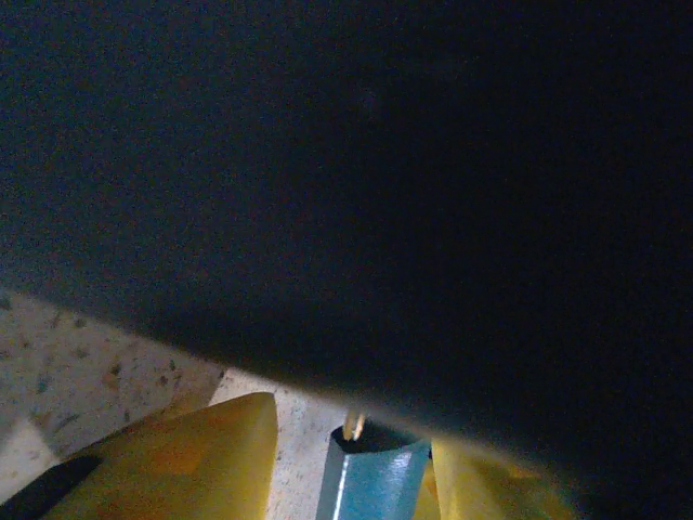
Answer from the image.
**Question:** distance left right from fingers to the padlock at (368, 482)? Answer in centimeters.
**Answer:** right: 0.4

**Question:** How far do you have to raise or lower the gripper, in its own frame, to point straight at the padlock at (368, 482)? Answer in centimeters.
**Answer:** down: 1.2

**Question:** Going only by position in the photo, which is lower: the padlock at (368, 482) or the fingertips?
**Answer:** the padlock at (368, 482)

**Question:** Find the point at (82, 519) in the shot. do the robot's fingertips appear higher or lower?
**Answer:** higher

